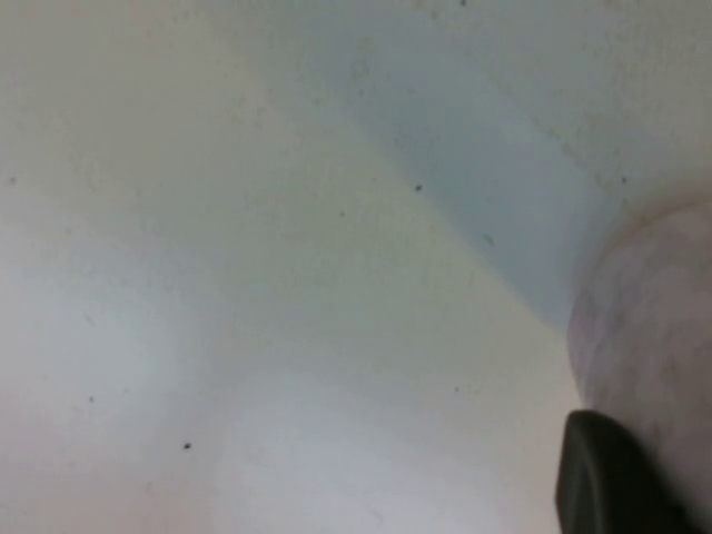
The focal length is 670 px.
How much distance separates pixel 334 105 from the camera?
0.467ft

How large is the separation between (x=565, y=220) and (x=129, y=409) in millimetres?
120

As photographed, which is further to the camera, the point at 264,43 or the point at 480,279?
the point at 480,279

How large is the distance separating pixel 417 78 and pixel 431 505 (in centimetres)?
12.2

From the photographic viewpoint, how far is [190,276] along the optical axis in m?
0.161

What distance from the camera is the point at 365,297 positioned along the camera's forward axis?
0.538ft

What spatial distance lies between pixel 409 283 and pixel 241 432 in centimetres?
6.3

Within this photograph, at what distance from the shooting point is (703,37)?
136 mm

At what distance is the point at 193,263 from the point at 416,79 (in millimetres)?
66

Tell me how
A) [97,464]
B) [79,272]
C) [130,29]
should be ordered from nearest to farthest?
[130,29] < [79,272] < [97,464]

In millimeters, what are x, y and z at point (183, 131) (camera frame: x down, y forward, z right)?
(-32, 144, -36)

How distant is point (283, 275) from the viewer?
0.161m

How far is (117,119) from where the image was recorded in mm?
143

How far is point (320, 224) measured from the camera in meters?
0.155

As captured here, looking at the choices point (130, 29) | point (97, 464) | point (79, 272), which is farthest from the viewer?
point (97, 464)

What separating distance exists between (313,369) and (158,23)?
8.8 centimetres

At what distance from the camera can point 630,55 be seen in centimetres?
13.8

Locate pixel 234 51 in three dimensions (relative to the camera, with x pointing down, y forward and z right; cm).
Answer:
(-4.6, 13.7, -2.4)

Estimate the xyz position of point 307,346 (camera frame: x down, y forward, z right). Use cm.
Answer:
(1.6, 17.1, -1.2)

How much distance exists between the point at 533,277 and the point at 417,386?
0.042m

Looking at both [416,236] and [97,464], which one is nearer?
[416,236]

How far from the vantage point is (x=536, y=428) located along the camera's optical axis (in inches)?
7.24
